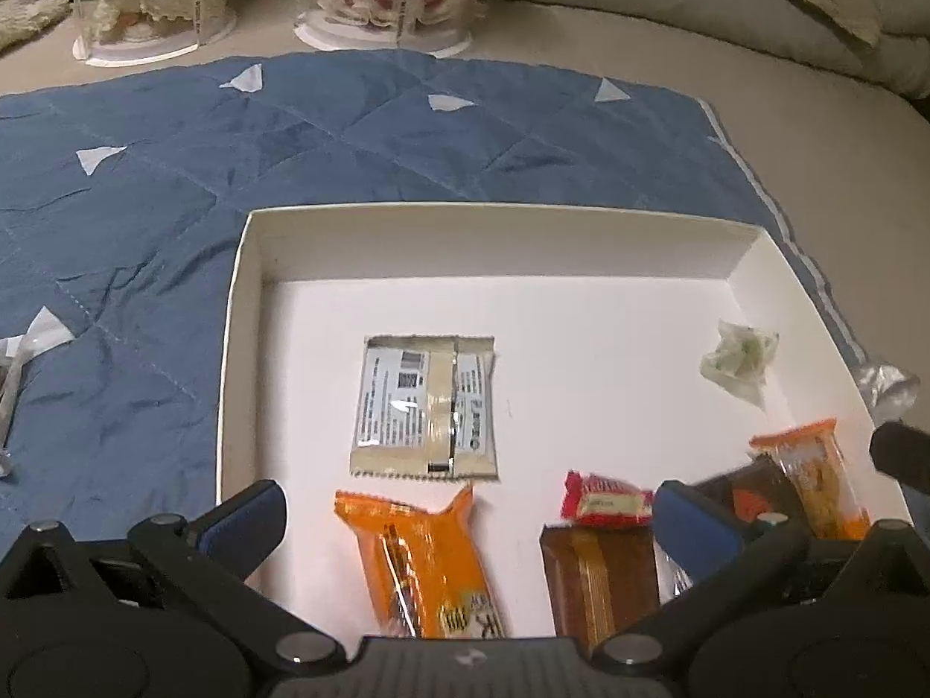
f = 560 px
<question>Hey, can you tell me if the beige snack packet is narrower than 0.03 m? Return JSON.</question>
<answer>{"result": false}</answer>
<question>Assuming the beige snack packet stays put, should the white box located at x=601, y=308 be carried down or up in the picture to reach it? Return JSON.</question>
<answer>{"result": "down"}</answer>
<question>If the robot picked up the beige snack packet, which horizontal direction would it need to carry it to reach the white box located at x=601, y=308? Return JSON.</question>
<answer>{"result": "right"}</answer>
